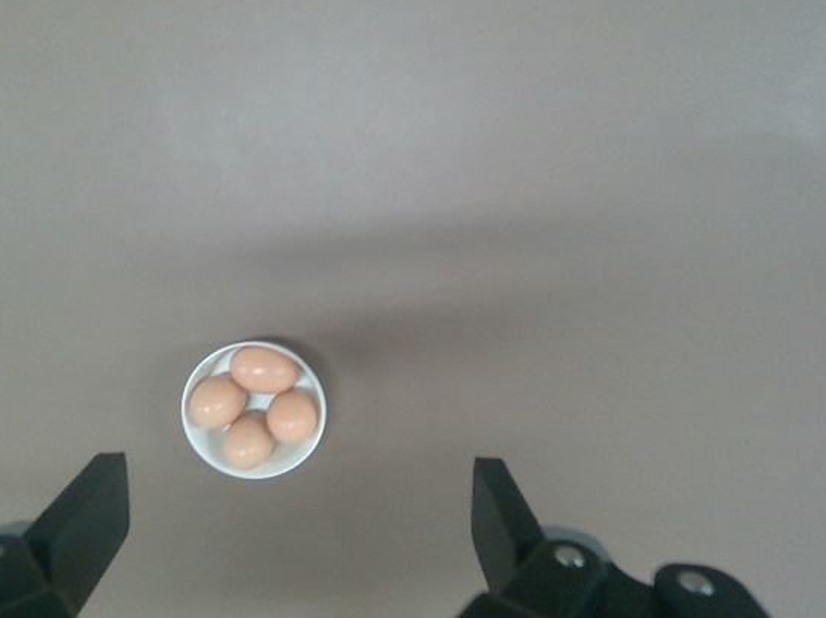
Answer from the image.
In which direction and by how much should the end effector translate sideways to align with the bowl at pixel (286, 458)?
left 3.6 centimeters
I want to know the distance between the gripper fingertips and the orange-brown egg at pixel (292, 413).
33.1 centimeters
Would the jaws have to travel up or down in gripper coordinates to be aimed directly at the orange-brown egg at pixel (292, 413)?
down
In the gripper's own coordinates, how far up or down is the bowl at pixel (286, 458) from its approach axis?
down 14.8 centimeters
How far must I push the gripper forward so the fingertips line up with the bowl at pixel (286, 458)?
31.6 centimeters
